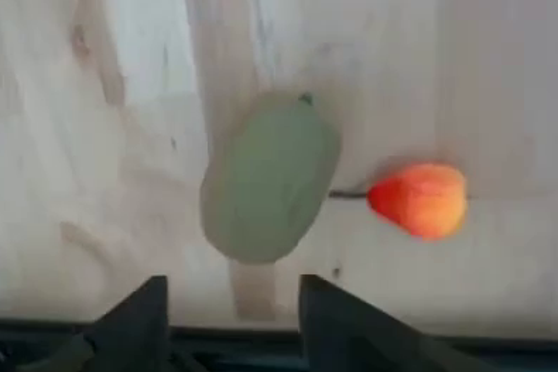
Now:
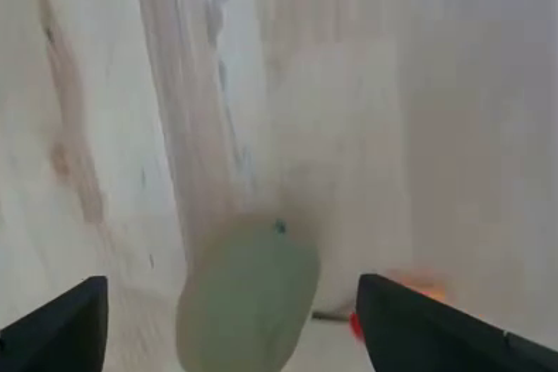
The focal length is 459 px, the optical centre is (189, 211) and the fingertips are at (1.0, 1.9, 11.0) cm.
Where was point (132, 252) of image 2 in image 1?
[154, 135]
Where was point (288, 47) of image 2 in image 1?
out of view
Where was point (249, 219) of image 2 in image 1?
[273, 99]
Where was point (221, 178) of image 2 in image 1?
[245, 57]
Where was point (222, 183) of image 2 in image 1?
[246, 62]
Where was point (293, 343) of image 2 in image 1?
[314, 213]
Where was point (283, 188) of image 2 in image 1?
[309, 67]
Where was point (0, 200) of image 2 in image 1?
[19, 86]
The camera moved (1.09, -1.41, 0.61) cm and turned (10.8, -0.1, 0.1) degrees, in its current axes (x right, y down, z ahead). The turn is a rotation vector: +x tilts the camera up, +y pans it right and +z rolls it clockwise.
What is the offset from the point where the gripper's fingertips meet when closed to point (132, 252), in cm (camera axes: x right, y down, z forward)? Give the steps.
Same point in image 1: (154, 135)
Lens distortion: small
Corrected for the turn = (154, 135) rotated by (-10.8, 0.1, -0.1) degrees = (155, 222)
Disparity in y = 222 − 252 = -30 px
Pixels from centre = 222 − 211 = 11 px
Depth = (focal length × move down − pixels from centre × move ahead) ÷ disparity = (459 × (-1.41) − 11 × 0.61) ÷ (-30) = (-647.19 − 6.71) ÷ (-30) = -653.9 ÷ (-30) = 21.8 cm
Right of the camera = (x − centre x) × depth ÷ focal length = (132 − 189) × 21.8 ÷ 459 = -2.7 cm
Down from the camera = (y − centre y) × depth ÷ focal length = (252 − 211) × 21.8 ÷ 459 = 1.9 cm
From the fingertips = (right, down, depth) − fingertips = (-2.7, 1.9, 21.8) − (1.0, 1.9, 11.0) = (-3.7, 0.0, 10.8) cm
Between the fingers? no
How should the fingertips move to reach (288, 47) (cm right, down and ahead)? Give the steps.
Same point in image 1: out of view, so can't triangulate
Depth by eye ≈ 17.4 cm
Right of the camera = (x − centre x) × depth ÷ focal length = (288 − 189) × 17.4 ÷ 459 = 3.8 cm
Down from the camera = (y − centre y) × depth ÷ focal length = (47 − 211) × 17.4 ÷ 459 = -6.2 cm
From the fingertips = (right, down, depth) − fingertips = (3.8, -6.2, 17.4) − (1.0, 1.9, 11.0) = (2.8, -8.1, 6.4) cm
Between the fingers? no
